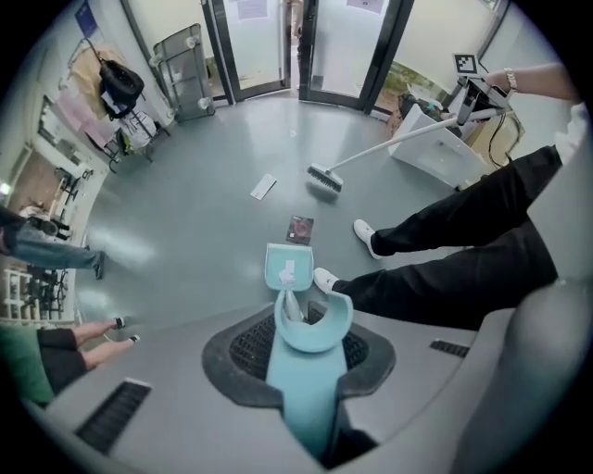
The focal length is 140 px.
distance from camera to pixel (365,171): 104.7 cm
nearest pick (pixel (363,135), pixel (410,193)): Pixel (410,193)
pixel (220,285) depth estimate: 76.3 cm
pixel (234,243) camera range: 83.6 cm
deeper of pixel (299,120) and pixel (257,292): Pixel (299,120)
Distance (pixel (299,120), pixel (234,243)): 134.8 cm
